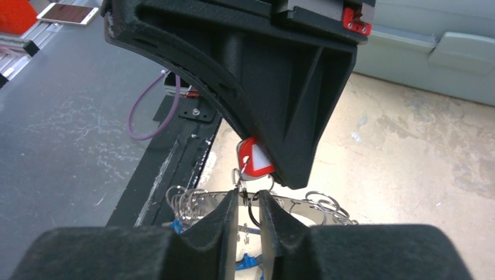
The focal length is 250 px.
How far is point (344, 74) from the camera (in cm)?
12.1
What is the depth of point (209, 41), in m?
0.09
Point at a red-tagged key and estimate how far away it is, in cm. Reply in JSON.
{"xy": [251, 157], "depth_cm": 12.8}
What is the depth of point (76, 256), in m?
0.03
